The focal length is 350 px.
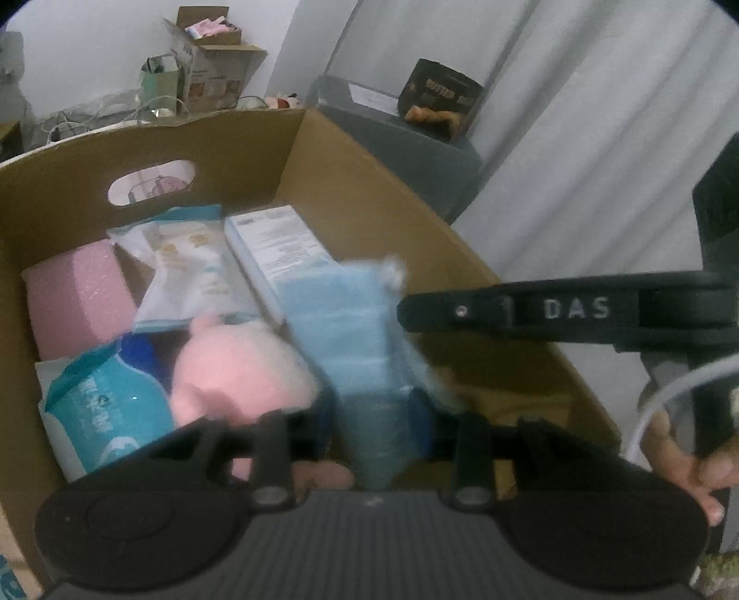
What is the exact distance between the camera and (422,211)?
215 mm

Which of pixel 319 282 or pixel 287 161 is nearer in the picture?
pixel 319 282

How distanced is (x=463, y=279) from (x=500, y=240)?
37.81 inches

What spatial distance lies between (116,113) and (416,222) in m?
1.676

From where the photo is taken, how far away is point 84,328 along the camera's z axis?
6.13 inches

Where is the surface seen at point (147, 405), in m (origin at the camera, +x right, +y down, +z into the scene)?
(-0.113, 0.045, 0.138)

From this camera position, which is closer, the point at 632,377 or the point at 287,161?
the point at 287,161

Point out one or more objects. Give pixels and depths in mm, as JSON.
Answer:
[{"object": "grey cabinet", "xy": [407, 139], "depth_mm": 854}, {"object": "folded light-blue towel", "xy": [341, 332], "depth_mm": 150}, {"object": "teal packet", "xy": [106, 416], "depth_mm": 122}, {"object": "open cardboard box", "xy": [369, 193], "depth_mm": 239}, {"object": "curtain", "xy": [600, 161], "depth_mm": 757}, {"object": "flat white carton", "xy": [281, 245], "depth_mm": 268}]

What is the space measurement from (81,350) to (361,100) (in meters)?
0.960

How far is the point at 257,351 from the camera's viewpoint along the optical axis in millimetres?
146

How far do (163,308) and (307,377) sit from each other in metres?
0.107

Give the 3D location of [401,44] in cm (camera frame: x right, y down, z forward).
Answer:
(9.9, -102.0, 99.5)

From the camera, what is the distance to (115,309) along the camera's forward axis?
0.173 m

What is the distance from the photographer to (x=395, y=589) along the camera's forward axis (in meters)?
0.037

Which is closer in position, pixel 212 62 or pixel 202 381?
pixel 202 381

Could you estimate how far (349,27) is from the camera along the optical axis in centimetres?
107.7

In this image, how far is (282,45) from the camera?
0.990 metres

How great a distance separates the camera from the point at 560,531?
1.77 inches
